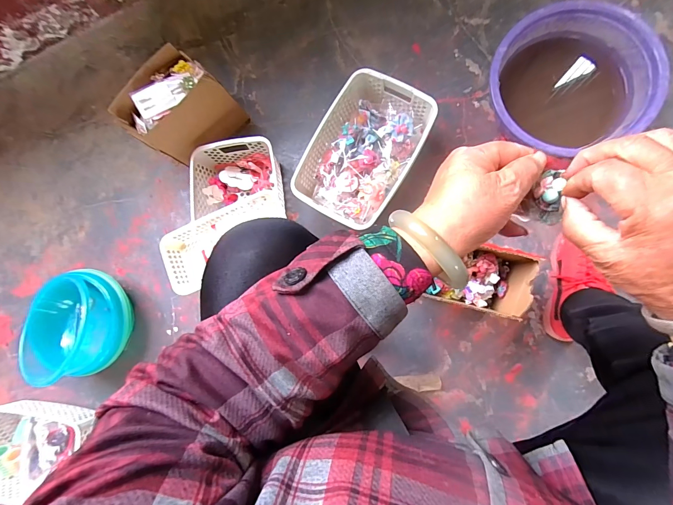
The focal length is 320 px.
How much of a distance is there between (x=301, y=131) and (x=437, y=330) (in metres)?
0.560

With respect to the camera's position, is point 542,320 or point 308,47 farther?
point 308,47

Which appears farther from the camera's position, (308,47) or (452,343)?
(308,47)

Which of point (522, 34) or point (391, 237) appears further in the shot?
point (522, 34)

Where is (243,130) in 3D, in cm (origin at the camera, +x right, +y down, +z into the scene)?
(-23.0, -30.3, 80.3)

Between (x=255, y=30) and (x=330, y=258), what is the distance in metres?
0.845

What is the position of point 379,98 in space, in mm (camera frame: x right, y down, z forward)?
(92, -331, 698)

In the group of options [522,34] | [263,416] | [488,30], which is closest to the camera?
[263,416]

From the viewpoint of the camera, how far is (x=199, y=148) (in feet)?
2.336

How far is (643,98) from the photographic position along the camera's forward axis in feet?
1.970

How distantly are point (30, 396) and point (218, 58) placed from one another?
1.009 m

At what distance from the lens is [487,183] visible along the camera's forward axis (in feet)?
0.717

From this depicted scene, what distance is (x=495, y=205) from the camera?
0.713ft

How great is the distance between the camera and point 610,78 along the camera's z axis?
0.652 metres

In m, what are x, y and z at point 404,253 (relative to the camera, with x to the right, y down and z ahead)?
(0.046, 0.001, 0.219)

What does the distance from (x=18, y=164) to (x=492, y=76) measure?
1.177 meters

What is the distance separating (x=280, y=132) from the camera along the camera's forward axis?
2.617ft

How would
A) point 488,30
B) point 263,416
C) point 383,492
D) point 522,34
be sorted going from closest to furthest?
point 383,492 → point 263,416 → point 522,34 → point 488,30

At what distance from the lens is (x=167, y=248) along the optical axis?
0.660 meters

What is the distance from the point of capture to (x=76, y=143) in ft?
2.844

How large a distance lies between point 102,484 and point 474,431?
0.929 ft

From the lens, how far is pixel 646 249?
7.37 inches

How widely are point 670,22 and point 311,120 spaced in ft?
2.596
